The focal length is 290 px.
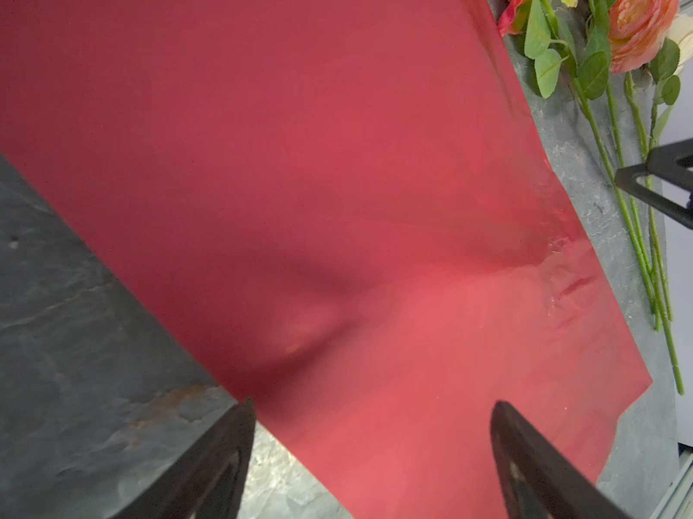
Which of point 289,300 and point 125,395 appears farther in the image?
point 289,300

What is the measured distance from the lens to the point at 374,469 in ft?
0.489

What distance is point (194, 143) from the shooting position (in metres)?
0.115

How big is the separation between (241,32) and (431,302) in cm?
15.3

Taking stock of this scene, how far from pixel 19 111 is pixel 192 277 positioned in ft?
0.216

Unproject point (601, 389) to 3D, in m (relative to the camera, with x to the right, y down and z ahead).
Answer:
(0.262, 0.125, 0.284)

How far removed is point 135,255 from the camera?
106mm

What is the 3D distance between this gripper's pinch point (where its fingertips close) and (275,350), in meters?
0.050

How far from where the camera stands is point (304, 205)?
5.29 inches

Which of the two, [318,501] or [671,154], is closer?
[318,501]

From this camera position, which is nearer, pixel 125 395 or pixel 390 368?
pixel 125 395

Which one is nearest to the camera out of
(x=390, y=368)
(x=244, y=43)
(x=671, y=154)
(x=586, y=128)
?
(x=244, y=43)

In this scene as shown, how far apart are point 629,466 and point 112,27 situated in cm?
54.7

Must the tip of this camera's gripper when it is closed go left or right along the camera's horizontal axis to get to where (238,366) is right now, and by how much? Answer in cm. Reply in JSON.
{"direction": "left", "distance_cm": 4.8}

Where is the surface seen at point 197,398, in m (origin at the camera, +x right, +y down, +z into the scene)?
(-0.055, 0.049, 0.113)

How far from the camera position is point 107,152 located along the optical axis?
4.05 inches

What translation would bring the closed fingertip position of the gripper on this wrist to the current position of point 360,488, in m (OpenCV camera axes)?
(0.002, 0.055, 0.050)

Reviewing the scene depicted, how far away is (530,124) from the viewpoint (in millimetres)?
232

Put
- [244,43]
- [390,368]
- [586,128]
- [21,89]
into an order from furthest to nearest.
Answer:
[586,128]
[390,368]
[244,43]
[21,89]

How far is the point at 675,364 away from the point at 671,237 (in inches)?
7.35

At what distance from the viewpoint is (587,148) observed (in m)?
0.295

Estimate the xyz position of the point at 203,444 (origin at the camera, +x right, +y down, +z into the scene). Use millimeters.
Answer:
(-36, 44, 77)

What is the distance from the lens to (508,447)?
8.0 centimetres

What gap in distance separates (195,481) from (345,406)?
0.083m

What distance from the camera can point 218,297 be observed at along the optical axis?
0.118 metres

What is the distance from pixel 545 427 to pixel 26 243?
320mm

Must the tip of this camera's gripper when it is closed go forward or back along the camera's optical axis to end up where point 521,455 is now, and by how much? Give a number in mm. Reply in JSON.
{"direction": "back", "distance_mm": 22}
